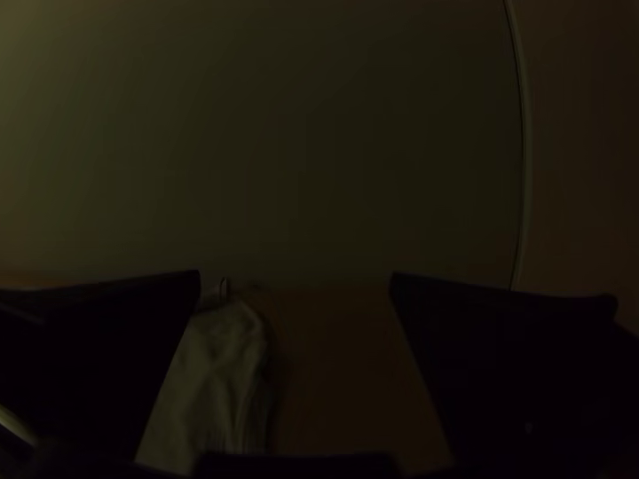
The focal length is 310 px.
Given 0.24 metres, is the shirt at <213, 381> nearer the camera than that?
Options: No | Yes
No
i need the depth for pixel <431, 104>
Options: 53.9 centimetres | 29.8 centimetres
53.9 centimetres
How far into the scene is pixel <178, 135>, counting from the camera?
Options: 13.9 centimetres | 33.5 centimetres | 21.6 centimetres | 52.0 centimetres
52.0 centimetres
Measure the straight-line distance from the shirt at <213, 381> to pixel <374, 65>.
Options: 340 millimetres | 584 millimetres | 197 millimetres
584 millimetres
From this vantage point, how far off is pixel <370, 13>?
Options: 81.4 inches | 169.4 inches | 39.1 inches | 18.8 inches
18.8 inches
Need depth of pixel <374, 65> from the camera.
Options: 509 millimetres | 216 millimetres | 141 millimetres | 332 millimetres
509 millimetres
